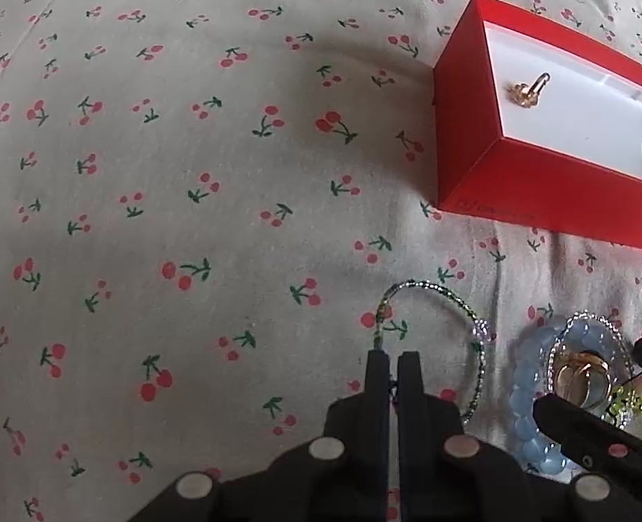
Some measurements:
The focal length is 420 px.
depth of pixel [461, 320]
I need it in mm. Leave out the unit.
165
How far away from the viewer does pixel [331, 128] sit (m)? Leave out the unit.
0.180
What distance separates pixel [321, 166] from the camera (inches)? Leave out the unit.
6.9
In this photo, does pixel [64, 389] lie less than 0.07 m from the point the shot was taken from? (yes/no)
No
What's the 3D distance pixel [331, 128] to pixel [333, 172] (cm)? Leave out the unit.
2.1
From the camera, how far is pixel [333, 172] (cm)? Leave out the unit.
17.6
